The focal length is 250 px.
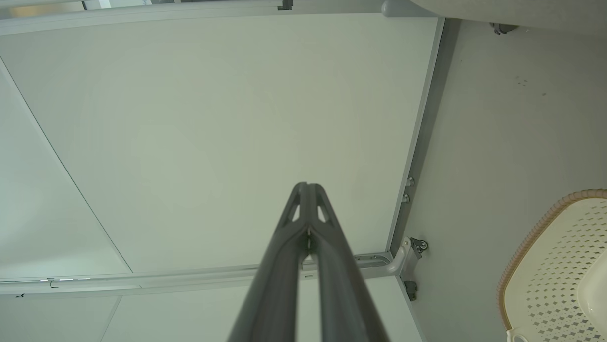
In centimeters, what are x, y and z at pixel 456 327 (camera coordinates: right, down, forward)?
(49.6, 50.9, 78.3)

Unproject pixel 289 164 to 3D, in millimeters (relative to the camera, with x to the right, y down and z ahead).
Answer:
(-48, -22, 848)

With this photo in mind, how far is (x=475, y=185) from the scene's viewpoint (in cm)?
66.0

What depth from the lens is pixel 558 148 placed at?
1.450 ft

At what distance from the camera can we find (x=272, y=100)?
72.5 cm

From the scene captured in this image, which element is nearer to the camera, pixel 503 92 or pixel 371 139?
pixel 503 92

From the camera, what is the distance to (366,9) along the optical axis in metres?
0.62

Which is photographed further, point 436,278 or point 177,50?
point 436,278

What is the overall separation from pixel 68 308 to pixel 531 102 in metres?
1.63

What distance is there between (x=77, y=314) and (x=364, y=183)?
4.053 ft

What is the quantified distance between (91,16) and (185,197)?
1.902ft

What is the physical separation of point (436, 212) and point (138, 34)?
1043 millimetres

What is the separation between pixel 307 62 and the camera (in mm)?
678

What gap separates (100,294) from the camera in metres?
0.97

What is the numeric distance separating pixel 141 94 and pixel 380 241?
3.464 feet

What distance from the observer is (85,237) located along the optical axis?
930mm

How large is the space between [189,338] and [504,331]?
95.8 cm

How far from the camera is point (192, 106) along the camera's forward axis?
2.342 ft

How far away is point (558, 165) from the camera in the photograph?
0.44m

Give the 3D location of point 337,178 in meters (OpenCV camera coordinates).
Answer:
(0.125, 0.026, 0.895)

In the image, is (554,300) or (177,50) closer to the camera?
(554,300)

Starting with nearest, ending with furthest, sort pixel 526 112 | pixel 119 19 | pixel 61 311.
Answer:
pixel 526 112 → pixel 119 19 → pixel 61 311

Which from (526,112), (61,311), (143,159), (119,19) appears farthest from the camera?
(61,311)
